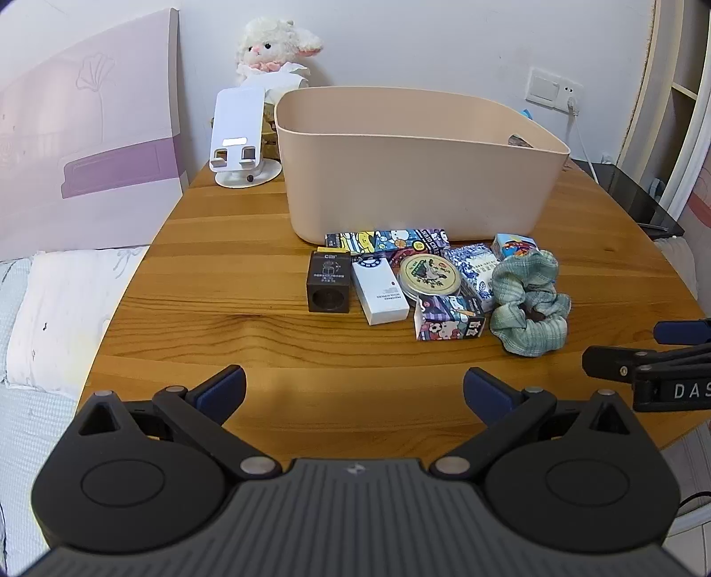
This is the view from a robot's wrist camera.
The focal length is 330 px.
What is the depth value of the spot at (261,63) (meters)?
Close to 0.467 meters.
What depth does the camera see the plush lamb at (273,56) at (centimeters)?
It's about 46.3 centimeters away.
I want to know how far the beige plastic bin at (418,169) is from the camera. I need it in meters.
The camera is 0.250 meters from the beige plastic bin at (418,169).
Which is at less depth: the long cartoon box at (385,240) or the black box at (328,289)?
That's the black box.
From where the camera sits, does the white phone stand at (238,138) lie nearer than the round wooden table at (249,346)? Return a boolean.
False
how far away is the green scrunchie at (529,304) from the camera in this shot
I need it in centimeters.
It's roughly 25.0 centimeters from the lens.
